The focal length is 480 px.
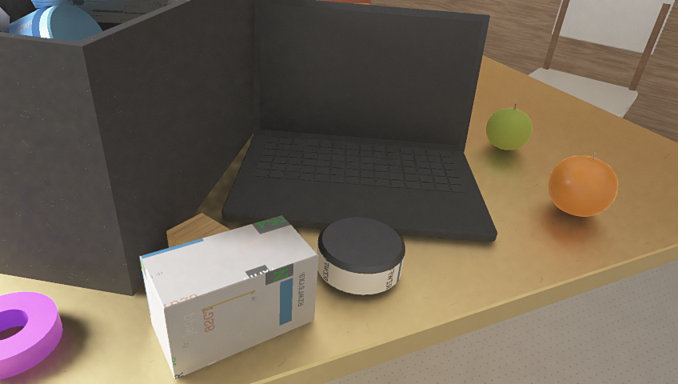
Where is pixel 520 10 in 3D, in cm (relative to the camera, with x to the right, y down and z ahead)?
(99.4, -99.4, 262.6)

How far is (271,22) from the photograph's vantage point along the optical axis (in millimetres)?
633

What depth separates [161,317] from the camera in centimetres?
33.6

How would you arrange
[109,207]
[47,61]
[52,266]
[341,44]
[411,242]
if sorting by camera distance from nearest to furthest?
[47,61]
[109,207]
[52,266]
[411,242]
[341,44]

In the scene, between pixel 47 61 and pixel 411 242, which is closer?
pixel 47 61

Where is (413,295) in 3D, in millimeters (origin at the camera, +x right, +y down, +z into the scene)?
(71, 98, 454)

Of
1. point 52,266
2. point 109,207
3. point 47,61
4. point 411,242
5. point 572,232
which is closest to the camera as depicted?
point 47,61

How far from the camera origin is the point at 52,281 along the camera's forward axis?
17.00 inches

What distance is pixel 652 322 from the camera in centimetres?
154.9

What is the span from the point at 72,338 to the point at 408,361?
1.108 meters

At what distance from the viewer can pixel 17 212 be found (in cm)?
39.4

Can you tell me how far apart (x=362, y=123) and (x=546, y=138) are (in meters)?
0.328

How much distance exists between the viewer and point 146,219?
1.411 ft

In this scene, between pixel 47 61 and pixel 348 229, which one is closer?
pixel 47 61

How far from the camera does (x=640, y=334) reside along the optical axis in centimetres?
150.0

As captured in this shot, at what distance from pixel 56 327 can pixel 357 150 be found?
42.0 cm

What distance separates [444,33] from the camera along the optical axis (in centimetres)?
63.5

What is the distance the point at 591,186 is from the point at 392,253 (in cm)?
26.7

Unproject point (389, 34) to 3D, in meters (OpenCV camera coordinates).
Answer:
(0.067, -0.209, 0.636)

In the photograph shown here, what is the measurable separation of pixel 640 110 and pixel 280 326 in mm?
2665

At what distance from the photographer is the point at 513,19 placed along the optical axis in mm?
2667

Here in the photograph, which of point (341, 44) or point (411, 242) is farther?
point (341, 44)

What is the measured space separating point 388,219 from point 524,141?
0.302 metres
